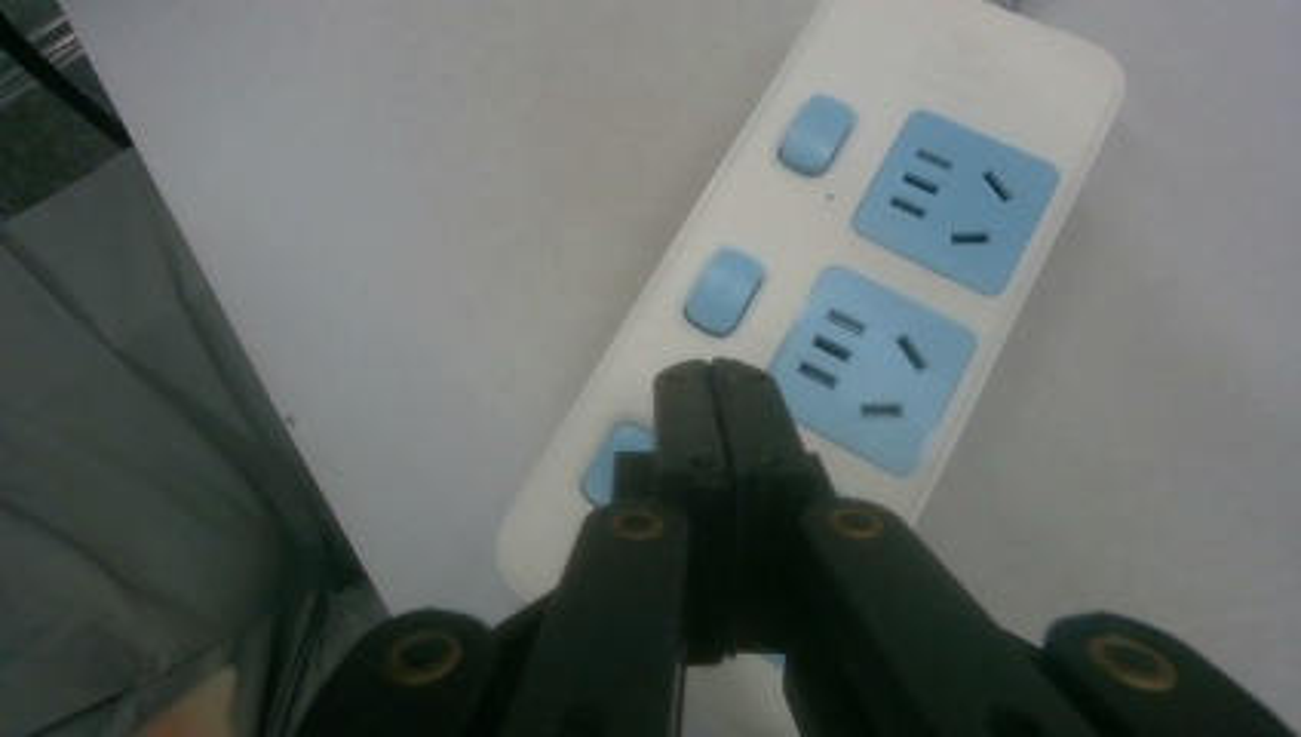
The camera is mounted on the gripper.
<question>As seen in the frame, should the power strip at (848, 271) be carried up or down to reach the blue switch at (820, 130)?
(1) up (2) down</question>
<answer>1</answer>
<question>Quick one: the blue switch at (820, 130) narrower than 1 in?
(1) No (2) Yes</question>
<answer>2</answer>
